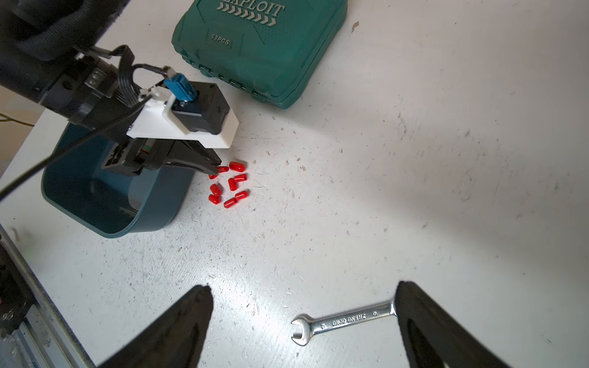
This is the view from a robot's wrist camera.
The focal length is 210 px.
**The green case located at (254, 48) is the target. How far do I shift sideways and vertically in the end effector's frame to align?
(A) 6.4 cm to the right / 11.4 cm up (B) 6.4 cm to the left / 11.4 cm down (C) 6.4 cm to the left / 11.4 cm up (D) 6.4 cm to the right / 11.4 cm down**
C

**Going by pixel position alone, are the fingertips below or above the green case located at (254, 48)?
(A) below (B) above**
A

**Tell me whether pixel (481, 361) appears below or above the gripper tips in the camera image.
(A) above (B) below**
B

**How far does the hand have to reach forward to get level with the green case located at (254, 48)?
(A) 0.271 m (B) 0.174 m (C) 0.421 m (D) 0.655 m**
A

